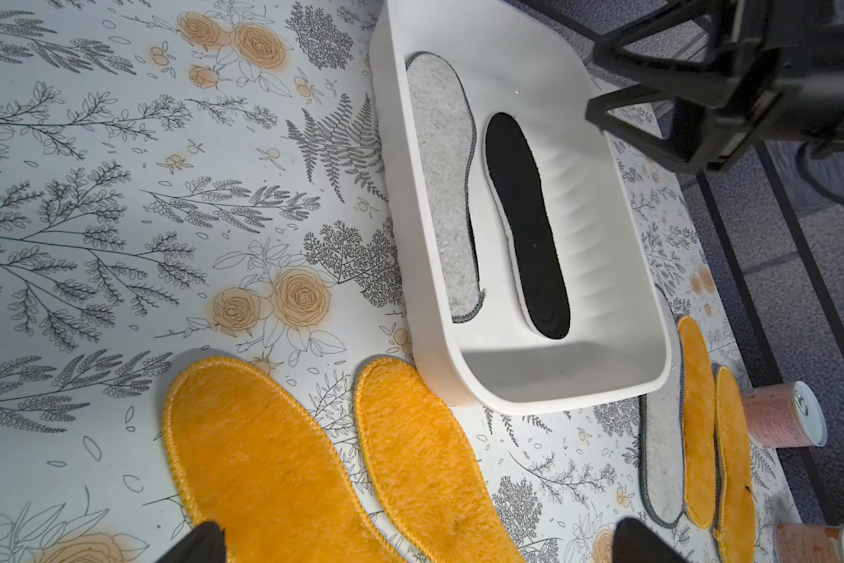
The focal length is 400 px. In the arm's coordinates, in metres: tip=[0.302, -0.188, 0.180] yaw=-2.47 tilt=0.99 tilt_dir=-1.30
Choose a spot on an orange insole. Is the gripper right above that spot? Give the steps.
Orange insole: at (255, 462)
Going straight down, the gripper lands at: (270, 513)
Error right in the picture ≈ -0.011 m
Error up in the picture ≈ 0.024 m
Picture right, in the arm's axes = (cos(yaw), sin(yaw)) = (cos(-2.47), sin(-2.47)) = (-0.783, -0.622)
Picture up, in the arm's axes = (-sin(yaw), cos(yaw)) = (0.622, -0.783)
Move = error right × picture right + error up × picture up = -0.011 × (-0.783, -0.622) + 0.024 × (0.622, -0.783) = (0.024, -0.012) m
Target = tip + move = (0.302, -0.188) + (0.024, -0.012) = (0.326, -0.200) m
Distance to move = √(0.024² + (-0.012)²) = 0.027 m
Lined up (within 0.02 m)? 0.027 ≥ 0.02, so no
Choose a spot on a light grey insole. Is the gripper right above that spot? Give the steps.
Light grey insole: at (440, 109)
Going straight down, the gripper lands at: (270, 513)
Error right in the picture ≈ 0.106 m
Error up in the picture ≈ 0.315 m
Picture right, in the arm's axes = (cos(yaw), sin(yaw)) = (cos(-2.47), sin(-2.47)) = (-0.783, -0.622)
Picture up, in the arm's axes = (-sin(yaw), cos(yaw)) = (0.622, -0.783)
Move = error right × picture right + error up × picture up = 0.106 × (-0.783, -0.622) + 0.315 × (0.622, -0.783) = (0.113, -0.313) m
Target = tip + move = (0.302, -0.188) + (0.113, -0.313) = (0.415, -0.501) m
Distance to move = √(0.113² + (-0.313)²) = 0.333 m
Lined up (within 0.02 m)? 0.333 ≥ 0.02, so no
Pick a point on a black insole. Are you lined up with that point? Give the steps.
Black insole: at (512, 168)
Going straight down, the gripper lands at: (270, 513)
Error right in the picture ≈ 0.197 m
Error up in the picture ≈ 0.294 m
Picture right, in the arm's axes = (cos(yaw), sin(yaw)) = (cos(-2.47), sin(-2.47)) = (-0.783, -0.622)
Picture up, in the arm's axes = (-sin(yaw), cos(yaw)) = (0.622, -0.783)
Move = error right × picture right + error up × picture up = 0.197 × (-0.783, -0.622) + 0.294 × (0.622, -0.783) = (0.029, -0.353) m
Target = tip + move = (0.302, -0.188) + (0.029, -0.353) = (0.331, -0.541) m
Distance to move = √(0.029² + (-0.353)²) = 0.354 m
Lined up (within 0.02 m)? 0.354 ≥ 0.02, so no
